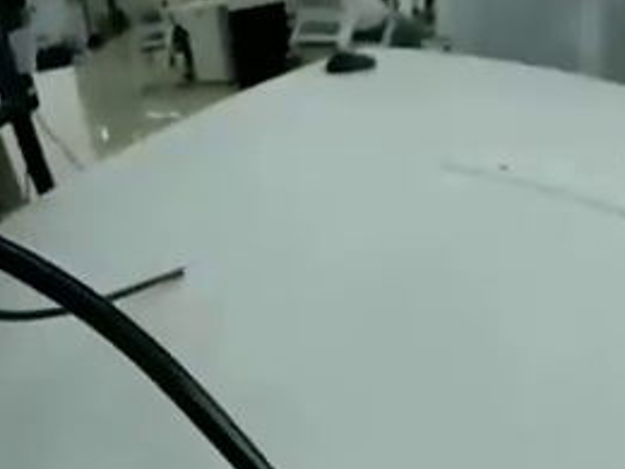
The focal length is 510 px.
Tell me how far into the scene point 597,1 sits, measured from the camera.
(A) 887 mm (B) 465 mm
(A)
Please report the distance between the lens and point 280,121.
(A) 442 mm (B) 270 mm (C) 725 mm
(C)
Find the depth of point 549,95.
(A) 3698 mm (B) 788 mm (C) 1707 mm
(B)
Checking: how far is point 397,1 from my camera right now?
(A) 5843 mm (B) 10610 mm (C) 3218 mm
(C)
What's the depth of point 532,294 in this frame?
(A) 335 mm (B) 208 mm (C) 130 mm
(A)
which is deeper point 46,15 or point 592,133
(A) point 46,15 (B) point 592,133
(A)
